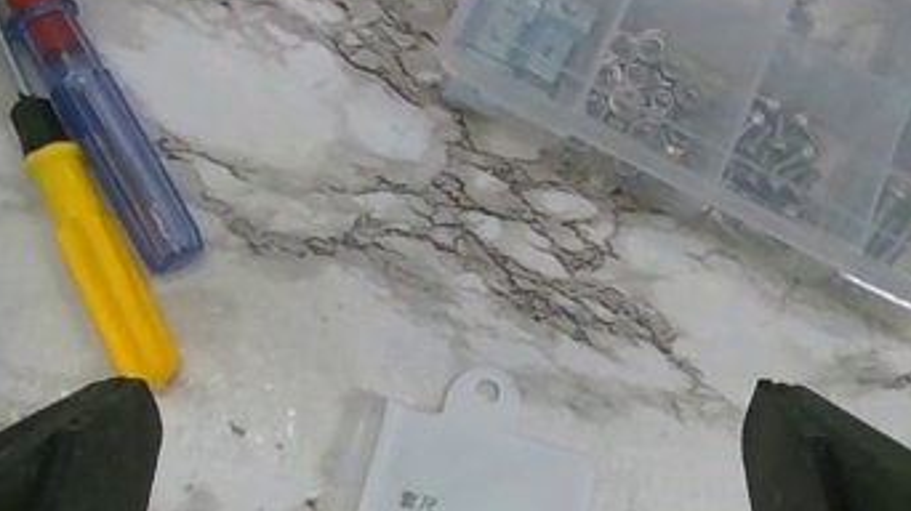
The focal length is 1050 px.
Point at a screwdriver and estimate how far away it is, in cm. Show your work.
Location: (89, 97)
Edge pixels: (10, 38), (72, 1)
Span in the image = √((72 − 10)² + (38 − 1)²) = 72 px
Real span ≈ 2.3 cm
Depth = focal length × real span / span in the image = 1050 × 2.3 / 72 = 33.5 cm
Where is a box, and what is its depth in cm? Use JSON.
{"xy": [811, 65], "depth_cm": 38.0}
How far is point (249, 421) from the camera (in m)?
0.331
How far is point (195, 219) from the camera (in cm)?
34.5
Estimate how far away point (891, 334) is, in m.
0.382
